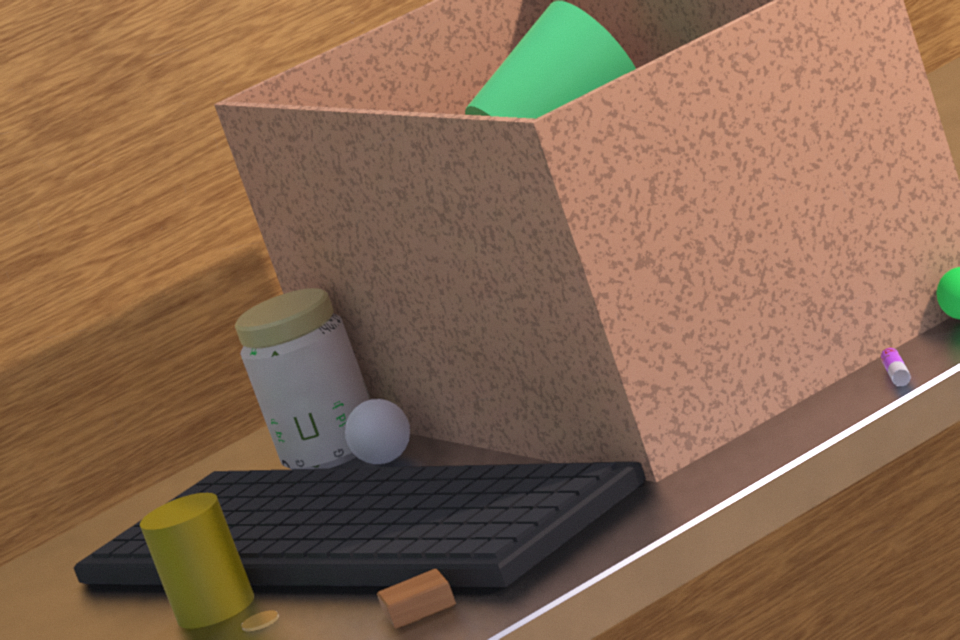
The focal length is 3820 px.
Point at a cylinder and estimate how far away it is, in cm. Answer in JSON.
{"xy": [197, 560], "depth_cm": 216.6}
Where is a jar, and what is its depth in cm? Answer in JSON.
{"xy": [302, 376], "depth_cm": 235.3}
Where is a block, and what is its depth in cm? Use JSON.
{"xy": [416, 598], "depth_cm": 206.9}
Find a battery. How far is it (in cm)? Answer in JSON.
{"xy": [895, 367], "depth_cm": 217.1}
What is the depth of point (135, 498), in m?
2.451
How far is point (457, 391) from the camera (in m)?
2.310
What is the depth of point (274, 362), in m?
2.352
